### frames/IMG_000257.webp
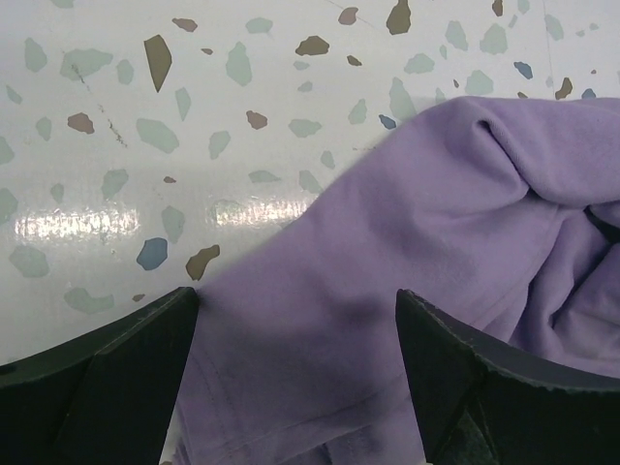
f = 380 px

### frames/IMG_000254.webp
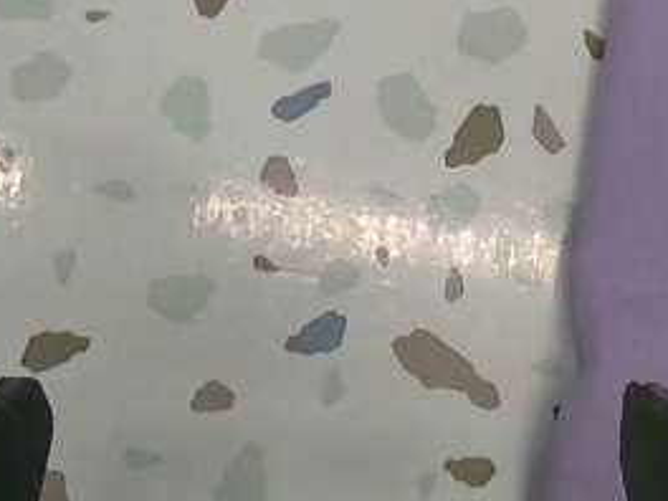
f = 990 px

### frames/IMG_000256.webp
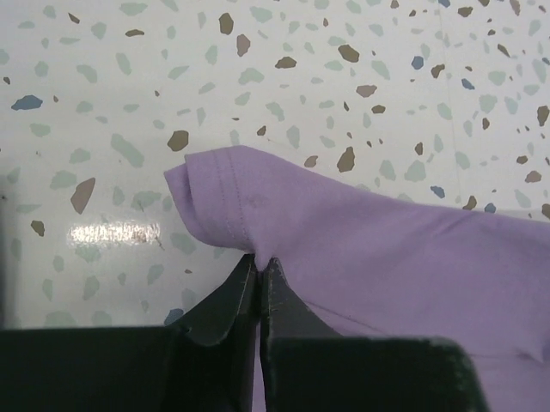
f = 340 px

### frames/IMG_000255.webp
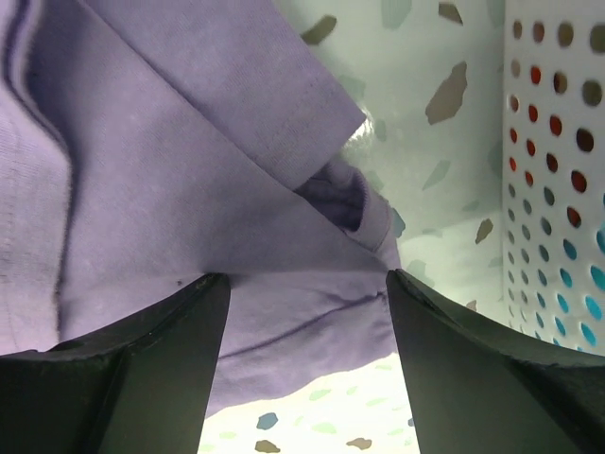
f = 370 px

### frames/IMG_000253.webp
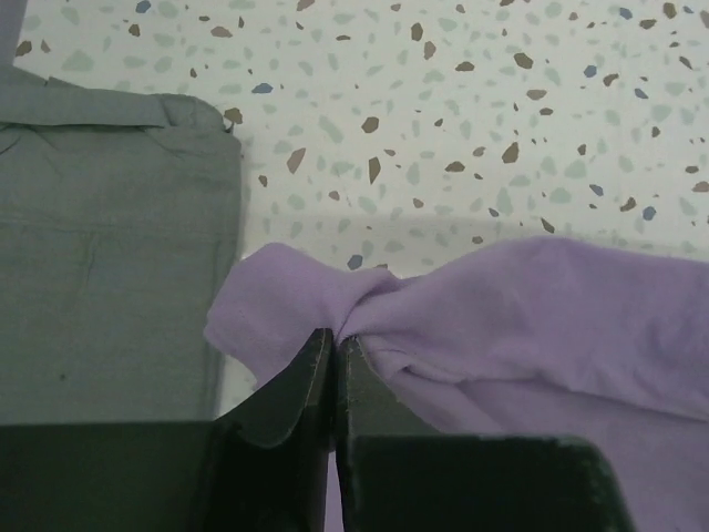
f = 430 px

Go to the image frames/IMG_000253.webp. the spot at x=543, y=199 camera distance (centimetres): 41.5
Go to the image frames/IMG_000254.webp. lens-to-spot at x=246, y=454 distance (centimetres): 23.5
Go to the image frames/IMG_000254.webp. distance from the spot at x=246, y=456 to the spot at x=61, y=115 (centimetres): 9.1
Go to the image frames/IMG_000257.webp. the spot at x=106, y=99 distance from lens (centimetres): 16.9
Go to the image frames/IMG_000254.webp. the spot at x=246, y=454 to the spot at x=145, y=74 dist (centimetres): 9.4
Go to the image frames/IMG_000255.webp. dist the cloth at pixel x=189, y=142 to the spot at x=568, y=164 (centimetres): 11.0
